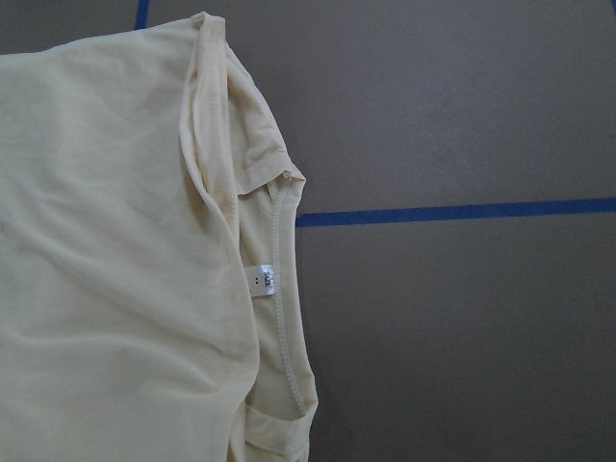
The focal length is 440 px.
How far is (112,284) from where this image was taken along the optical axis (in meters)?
0.30

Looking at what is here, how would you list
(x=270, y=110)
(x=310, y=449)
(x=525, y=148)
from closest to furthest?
(x=310, y=449) → (x=525, y=148) → (x=270, y=110)

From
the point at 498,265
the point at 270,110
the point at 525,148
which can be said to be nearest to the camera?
the point at 498,265

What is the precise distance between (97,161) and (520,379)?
32.2 cm

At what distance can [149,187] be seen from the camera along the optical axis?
1.053ft

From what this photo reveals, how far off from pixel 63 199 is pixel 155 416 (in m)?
0.17

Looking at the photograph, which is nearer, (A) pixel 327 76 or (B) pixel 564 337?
(B) pixel 564 337

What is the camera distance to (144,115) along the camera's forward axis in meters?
0.34

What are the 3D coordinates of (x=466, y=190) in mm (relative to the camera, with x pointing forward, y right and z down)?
(310, 110, -28)

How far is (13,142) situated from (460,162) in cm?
34.5

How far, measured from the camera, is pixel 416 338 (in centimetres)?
27.9

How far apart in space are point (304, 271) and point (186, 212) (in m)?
0.09

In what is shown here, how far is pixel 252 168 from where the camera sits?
324 mm

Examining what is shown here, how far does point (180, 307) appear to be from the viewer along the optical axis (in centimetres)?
28.8

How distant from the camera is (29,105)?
35.8 centimetres

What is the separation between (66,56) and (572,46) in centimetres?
40.3

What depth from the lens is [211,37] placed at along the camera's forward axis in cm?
34.1

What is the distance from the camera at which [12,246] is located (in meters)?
0.33

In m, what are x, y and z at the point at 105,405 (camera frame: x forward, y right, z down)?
(0.278, -0.128, 0.110)

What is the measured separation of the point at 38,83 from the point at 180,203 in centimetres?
17.2

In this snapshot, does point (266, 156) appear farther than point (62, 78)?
No

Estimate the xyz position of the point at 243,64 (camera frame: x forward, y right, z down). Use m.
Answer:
(0.371, -0.054, -0.138)

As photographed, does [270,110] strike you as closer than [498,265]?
No
